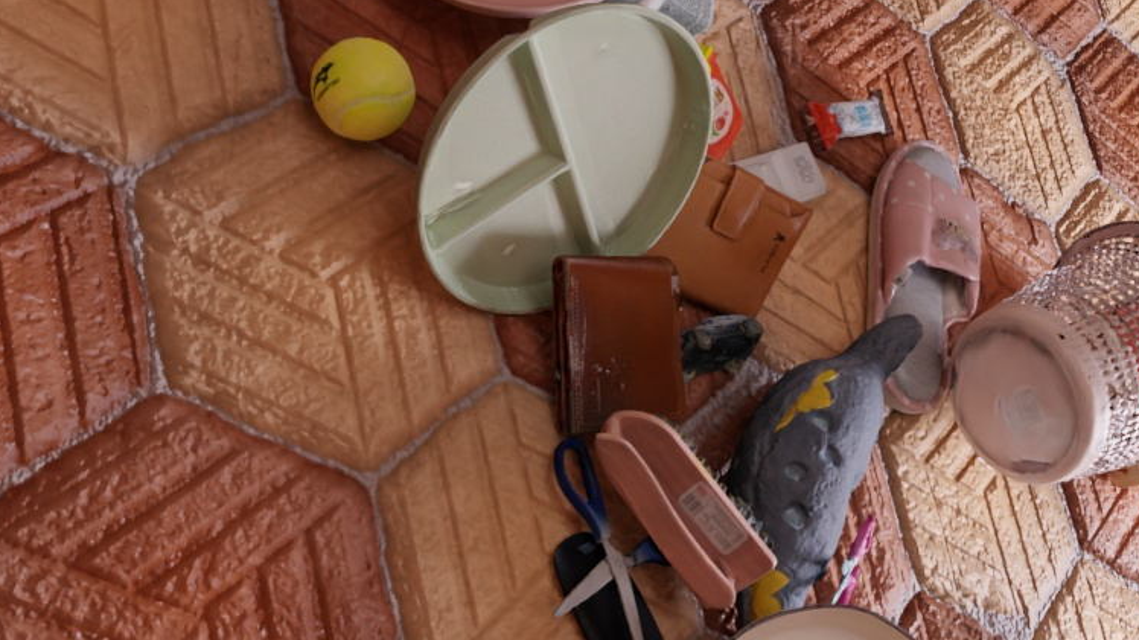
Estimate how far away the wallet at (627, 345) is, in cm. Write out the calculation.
Edges: (594, 256), (594, 434)
Physical span ~ 12.4 cm
Apparent span = 434 - 256 = 178 px
Focal length ~ 1400 px
Depth = focal length * physical span / apparent span = 1400 * 12.4 / 178 = 97.5 cm
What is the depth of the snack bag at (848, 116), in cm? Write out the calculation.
Edges: (808, 128), (885, 108)
Physical span ~ 7.1 cm
Apparent span = sqrt((885 - 808)**2 + (128 - 108)**2) = 80 px
Depth = focal length * physical span / apparent span = 1400 * 7.1 / 80 = 124.2 cm
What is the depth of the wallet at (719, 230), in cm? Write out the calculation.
Edges: (764, 182), (692, 301)
Physical span ~ 10.5 cm
Apparent span = sqrt((764 - 692)**2 + (301 - 182)**2) = 139 px
Depth = focal length * physical span / apparent span = 1400 * 10.5 / 139 = 105.8 cm
